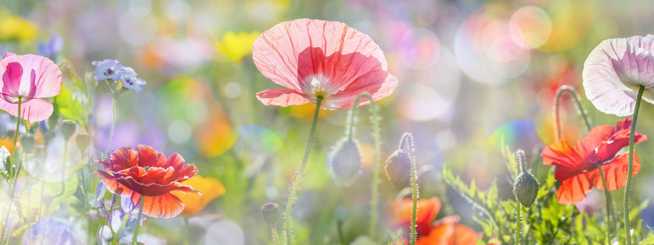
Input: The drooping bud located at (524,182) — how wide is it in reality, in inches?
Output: 0.4
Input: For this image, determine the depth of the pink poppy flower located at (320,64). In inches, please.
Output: 17.2
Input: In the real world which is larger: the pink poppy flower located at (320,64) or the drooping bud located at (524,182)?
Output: pink poppy flower
